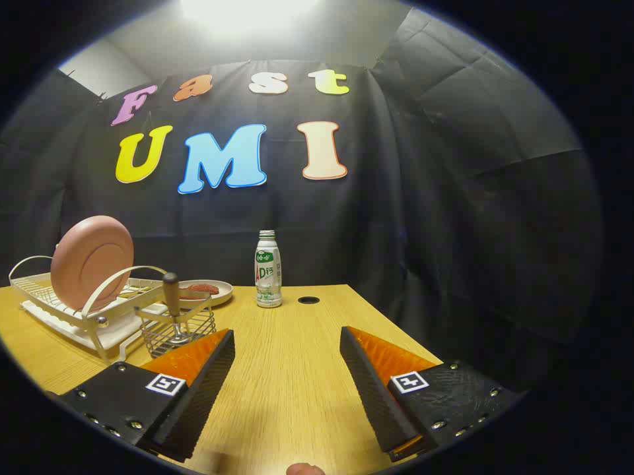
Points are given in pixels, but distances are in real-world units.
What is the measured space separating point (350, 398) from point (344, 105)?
3.335ft

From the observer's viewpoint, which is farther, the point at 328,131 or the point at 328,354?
the point at 328,131

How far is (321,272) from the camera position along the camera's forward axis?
702 mm

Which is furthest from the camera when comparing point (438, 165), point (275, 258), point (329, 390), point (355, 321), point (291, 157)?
point (291, 157)

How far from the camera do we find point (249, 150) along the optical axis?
0.692m

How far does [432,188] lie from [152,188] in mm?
1004

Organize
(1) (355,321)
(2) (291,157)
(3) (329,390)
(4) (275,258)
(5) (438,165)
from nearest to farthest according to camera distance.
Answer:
1. (3) (329,390)
2. (1) (355,321)
3. (4) (275,258)
4. (5) (438,165)
5. (2) (291,157)

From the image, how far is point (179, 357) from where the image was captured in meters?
0.083

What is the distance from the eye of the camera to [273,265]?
44.8 cm

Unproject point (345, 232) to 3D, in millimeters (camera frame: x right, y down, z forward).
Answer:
(96, -19, 720)

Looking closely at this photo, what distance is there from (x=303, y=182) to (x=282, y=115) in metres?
0.354

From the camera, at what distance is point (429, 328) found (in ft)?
1.860

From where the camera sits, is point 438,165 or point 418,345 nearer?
point 418,345

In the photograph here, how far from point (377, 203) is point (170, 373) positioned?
76.3cm

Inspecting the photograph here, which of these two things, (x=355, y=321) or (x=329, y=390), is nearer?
(x=329, y=390)

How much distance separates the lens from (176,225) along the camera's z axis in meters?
0.654

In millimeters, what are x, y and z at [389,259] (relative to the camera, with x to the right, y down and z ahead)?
(262, 87, 740)

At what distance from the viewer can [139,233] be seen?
62.8cm

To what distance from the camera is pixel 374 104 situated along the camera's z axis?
75.5 centimetres

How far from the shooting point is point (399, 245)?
74.5 centimetres

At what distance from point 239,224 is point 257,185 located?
163 mm

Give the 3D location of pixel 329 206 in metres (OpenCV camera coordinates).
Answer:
(0.044, -0.117, 0.715)

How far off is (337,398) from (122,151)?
4.014 feet
